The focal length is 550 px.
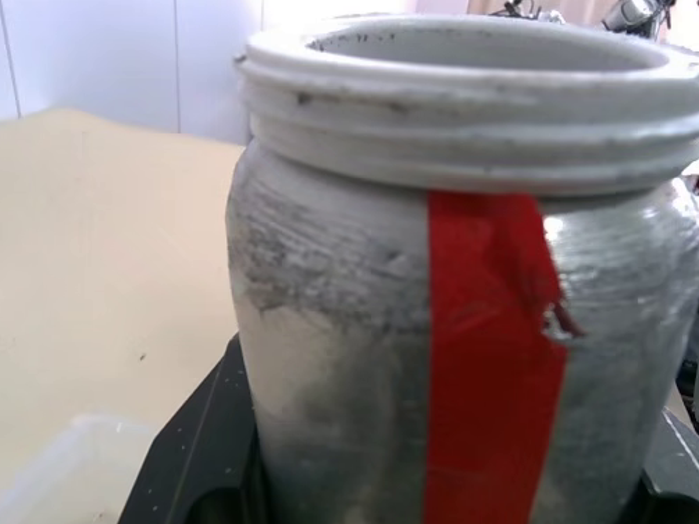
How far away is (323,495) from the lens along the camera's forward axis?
0.057 meters

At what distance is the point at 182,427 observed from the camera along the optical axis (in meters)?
0.064

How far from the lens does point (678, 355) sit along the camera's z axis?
0.059m

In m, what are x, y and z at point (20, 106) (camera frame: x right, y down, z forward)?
(-0.444, -0.210, 0.763)

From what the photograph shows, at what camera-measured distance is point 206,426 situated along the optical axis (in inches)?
2.52

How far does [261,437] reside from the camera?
6.2 centimetres

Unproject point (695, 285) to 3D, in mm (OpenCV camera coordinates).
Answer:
(39, 3, 60)

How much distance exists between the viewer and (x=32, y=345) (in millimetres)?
334

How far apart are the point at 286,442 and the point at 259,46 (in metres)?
0.041

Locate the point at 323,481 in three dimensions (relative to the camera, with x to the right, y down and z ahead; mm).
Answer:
(-3, 23, 57)

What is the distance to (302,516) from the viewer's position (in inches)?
2.37

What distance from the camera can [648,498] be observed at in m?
0.056

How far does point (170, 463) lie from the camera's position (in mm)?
60

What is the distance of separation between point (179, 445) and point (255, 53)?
4.3 centimetres

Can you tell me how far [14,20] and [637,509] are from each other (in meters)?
0.878
